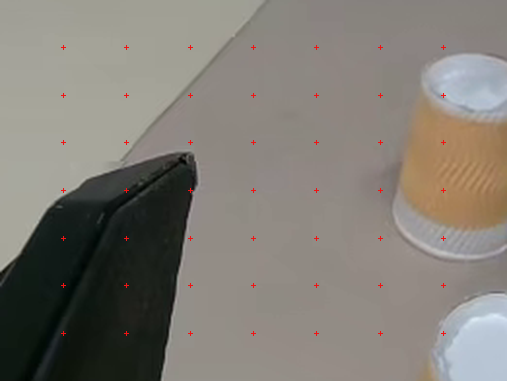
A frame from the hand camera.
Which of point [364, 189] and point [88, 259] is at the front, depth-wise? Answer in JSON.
{"value": "point [88, 259]"}
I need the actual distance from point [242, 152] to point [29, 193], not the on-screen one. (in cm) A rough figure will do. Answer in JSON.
{"value_cm": 11}
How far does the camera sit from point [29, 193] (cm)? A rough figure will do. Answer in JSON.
{"value_cm": 43}
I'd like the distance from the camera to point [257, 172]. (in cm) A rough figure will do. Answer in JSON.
{"value_cm": 43}
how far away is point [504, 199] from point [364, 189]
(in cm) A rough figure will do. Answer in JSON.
{"value_cm": 8}
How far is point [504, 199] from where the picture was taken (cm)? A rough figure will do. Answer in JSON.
{"value_cm": 35}
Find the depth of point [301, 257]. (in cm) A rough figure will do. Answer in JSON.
{"value_cm": 38}
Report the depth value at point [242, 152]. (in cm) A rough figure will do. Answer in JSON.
{"value_cm": 45}
